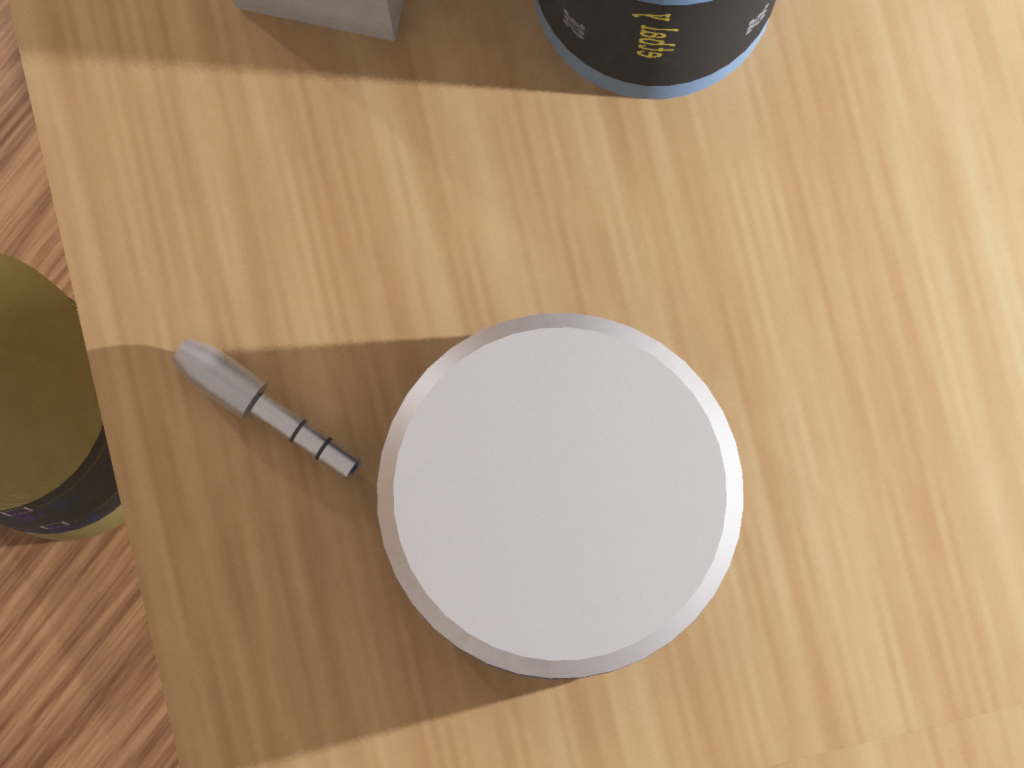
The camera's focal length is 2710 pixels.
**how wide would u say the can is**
The can has a width of 3.3 inches.

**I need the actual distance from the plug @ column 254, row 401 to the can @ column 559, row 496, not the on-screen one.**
The distance from the plug @ column 254, row 401 to the can @ column 559, row 496 is 3.2 inches.

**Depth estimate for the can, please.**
The picture puts the can at a depth of 24.6 inches.

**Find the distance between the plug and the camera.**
The picture puts the plug at a depth of 25.8 inches.

